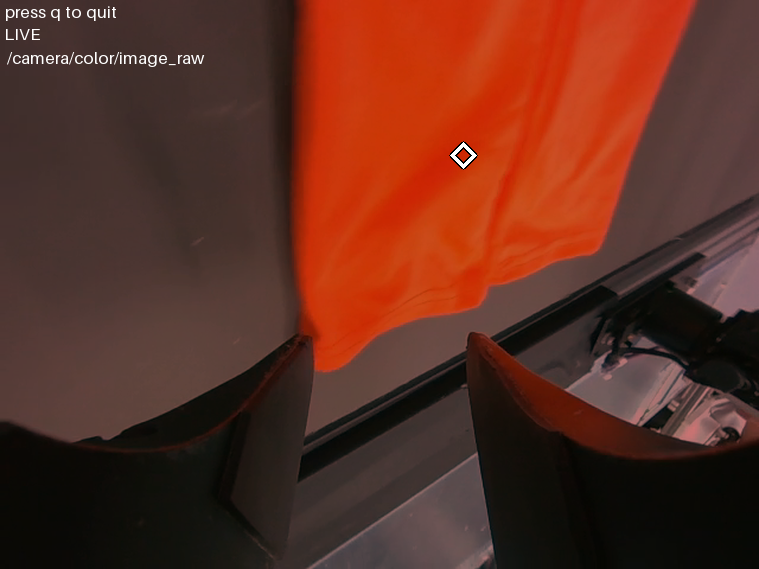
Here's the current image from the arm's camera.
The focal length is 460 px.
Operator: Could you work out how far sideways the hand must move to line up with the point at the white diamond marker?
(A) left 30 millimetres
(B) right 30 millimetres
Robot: B
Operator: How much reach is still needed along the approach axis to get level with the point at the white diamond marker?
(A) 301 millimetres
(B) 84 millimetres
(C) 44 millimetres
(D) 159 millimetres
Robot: B
